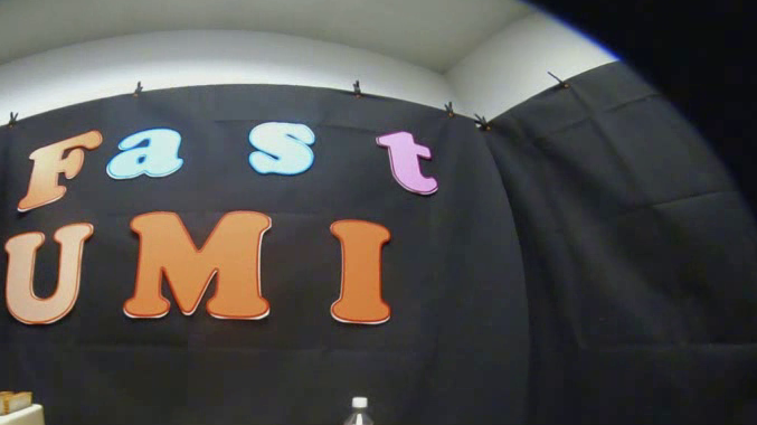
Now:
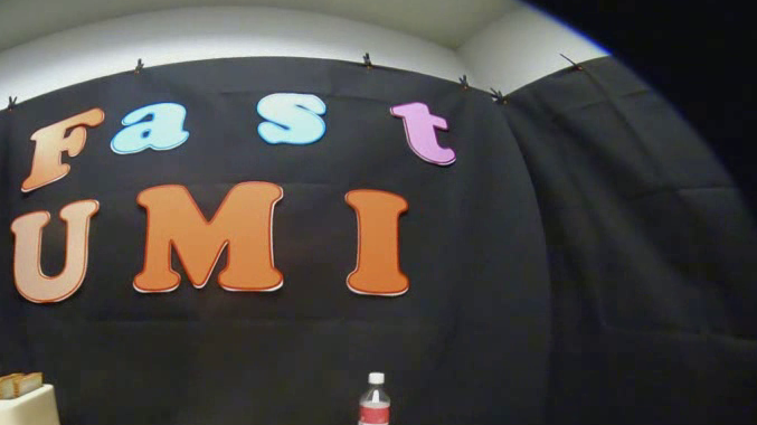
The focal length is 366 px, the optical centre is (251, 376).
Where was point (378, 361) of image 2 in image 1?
[361, 387]
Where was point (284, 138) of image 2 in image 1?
[274, 168]
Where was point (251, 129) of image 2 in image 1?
[242, 158]
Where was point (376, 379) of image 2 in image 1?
[359, 403]
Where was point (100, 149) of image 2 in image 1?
[96, 172]
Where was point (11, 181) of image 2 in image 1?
[8, 199]
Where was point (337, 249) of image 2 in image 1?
[322, 279]
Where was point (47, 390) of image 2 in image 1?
[36, 410]
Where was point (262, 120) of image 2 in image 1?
[253, 149]
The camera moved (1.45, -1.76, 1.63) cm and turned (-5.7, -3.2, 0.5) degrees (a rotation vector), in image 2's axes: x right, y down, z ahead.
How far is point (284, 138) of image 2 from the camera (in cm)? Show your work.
Same point in image 1: (274, 168)
Lens distortion: too large to triangulate
Estimated depth ≈ 72.3 cm
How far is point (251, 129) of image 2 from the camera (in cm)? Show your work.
Same point in image 1: (242, 158)
Lens distortion: too large to triangulate
Estimated depth ≈ 72.0 cm
